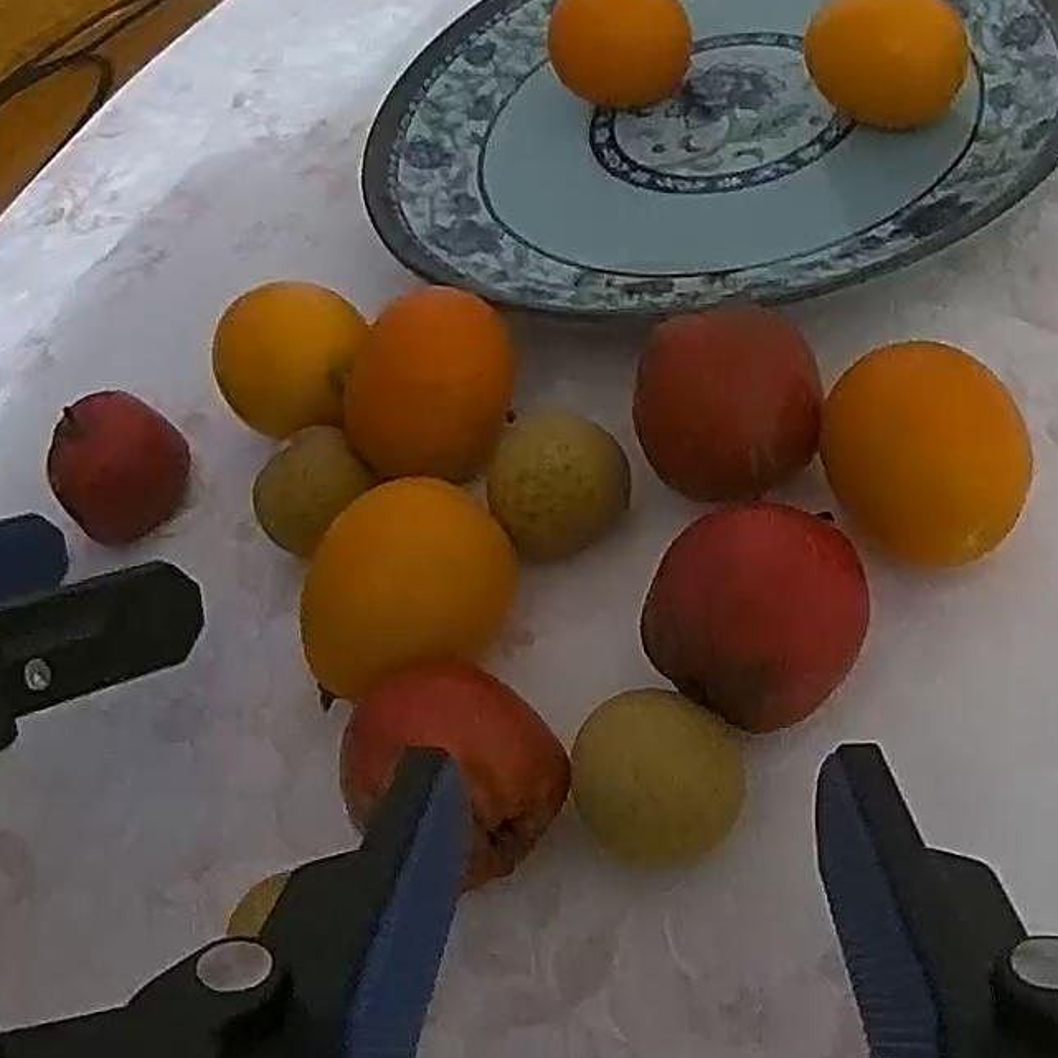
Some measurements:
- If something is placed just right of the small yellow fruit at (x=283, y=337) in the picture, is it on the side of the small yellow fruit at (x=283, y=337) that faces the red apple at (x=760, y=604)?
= yes
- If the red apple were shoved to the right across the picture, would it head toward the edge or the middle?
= the edge
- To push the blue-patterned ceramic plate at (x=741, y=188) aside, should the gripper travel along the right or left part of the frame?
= right
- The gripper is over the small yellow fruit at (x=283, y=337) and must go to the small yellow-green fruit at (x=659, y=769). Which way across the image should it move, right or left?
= right
